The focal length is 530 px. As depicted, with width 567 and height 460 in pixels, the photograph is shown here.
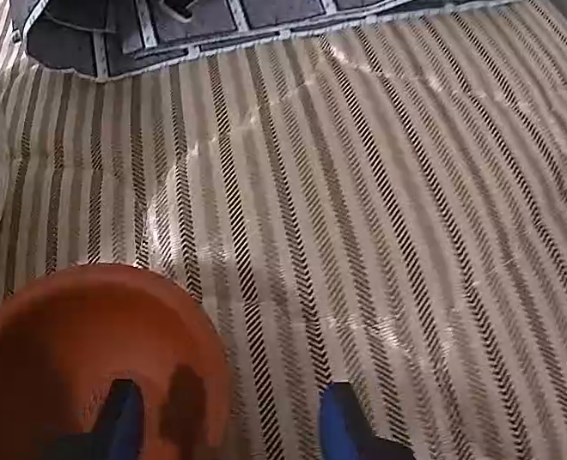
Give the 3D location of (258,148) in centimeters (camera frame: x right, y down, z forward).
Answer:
(-0.9, -2.8, 18.3)

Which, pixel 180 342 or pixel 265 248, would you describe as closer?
pixel 180 342

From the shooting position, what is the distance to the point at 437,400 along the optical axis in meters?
0.131

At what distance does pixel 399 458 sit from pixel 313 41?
17.6 centimetres

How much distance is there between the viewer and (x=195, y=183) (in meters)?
0.176

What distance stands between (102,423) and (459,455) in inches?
3.50

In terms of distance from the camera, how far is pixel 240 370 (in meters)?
0.139

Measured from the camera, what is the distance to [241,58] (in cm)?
21.1

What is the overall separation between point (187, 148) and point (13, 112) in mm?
88

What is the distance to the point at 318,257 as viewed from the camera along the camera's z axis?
0.157 m

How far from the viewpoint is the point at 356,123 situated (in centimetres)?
18.6

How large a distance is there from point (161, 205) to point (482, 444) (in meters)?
0.123

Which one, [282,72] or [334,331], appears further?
[282,72]

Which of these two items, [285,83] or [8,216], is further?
[285,83]

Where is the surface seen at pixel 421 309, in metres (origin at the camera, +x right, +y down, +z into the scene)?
(0.039, 0.022, 0.146)

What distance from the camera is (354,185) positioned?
0.561 feet

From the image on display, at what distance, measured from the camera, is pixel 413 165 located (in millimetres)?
174

